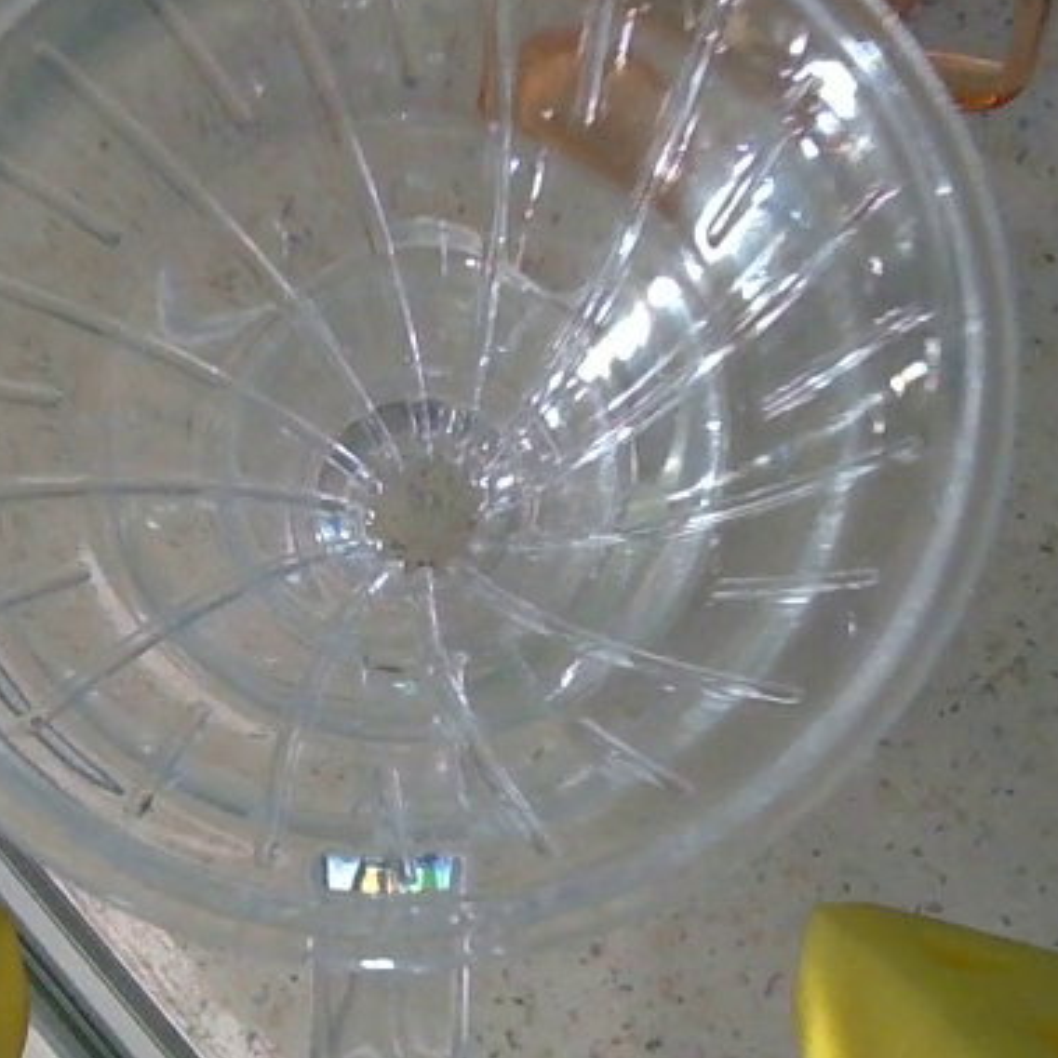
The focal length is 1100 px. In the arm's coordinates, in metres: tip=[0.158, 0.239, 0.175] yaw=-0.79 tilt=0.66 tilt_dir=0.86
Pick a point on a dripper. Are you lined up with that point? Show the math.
Dripper: pixel (414, 406)
Spot straight below the gripper: (449, 842)
Gap right in the image ≈ -0.002 m
Gap up in the image ≈ 0.068 m
Image right, in the arm's axes = (cos(yaw), sin(yaw)) = (cos(-0.79), sin(-0.79)) = (0.704, -0.710)
Image up, in the arm's axes = (-sin(yaw), cos(yaw)) = (0.710, 0.704)
Move = gap right × image right + gap up × image up = -0.002 × (0.704, -0.710) + 0.068 × (0.710, 0.704) = (0.047, 0.049) m
Goal = tip + move = (0.158, 0.239) + (0.047, 0.049) = (0.205, 0.288) m
Distance to move = √(0.047² + 0.049²) = 0.068 m
Lined up (within 0.02 m)? 0.068 ≥ 0.02, so no
